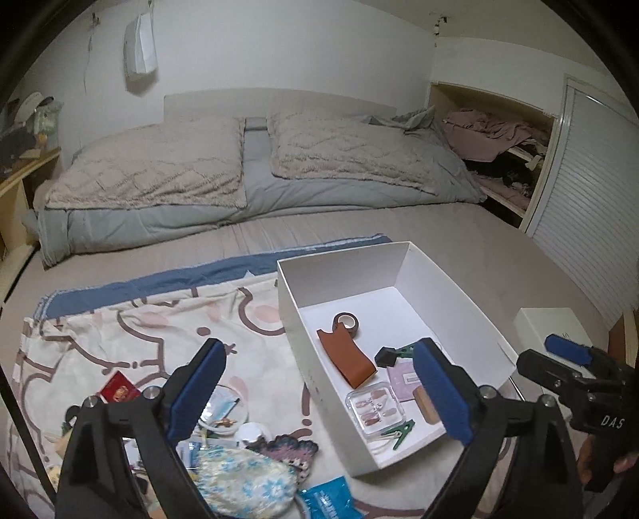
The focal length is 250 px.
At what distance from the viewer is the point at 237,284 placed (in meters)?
0.46

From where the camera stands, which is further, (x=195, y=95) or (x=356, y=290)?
(x=195, y=95)

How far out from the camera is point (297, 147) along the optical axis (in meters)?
0.76

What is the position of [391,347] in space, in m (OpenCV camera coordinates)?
(0.125, 0.125, 0.389)

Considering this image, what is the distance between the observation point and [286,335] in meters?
0.40

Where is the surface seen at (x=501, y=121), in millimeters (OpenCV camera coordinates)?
(1014, -838, 859)

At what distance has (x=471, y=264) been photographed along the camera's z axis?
622 millimetres

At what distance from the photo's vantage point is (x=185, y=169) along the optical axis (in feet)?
2.02

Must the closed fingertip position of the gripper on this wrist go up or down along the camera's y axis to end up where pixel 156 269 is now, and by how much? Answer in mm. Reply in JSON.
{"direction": "up", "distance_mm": 45}

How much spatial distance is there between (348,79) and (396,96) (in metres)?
0.32

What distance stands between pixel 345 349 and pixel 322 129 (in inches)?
31.50

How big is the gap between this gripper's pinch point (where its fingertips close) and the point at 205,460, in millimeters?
227

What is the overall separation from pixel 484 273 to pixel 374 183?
0.49 metres

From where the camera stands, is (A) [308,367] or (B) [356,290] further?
(B) [356,290]

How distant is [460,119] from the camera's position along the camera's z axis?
39.21 inches

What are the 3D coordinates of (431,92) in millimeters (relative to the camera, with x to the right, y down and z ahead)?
(676, -1073, 1040)

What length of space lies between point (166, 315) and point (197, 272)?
12.4cm

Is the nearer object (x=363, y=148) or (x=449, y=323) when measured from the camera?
(x=449, y=323)

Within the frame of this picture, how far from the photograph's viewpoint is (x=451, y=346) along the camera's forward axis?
0.38 metres

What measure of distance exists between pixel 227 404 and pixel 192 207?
55.1 centimetres

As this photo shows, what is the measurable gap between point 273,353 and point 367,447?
0.23 meters

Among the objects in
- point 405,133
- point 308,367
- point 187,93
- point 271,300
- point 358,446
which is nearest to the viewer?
point 358,446

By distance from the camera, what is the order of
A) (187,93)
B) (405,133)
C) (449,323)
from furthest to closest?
(405,133) → (187,93) → (449,323)

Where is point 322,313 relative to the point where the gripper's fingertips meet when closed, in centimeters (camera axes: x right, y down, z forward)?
(0.9, 3.6, 30.6)

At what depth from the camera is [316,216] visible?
769 mm

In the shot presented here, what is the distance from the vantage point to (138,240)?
558 mm

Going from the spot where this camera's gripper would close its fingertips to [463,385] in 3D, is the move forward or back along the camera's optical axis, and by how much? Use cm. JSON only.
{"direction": "back", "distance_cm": 5.9}
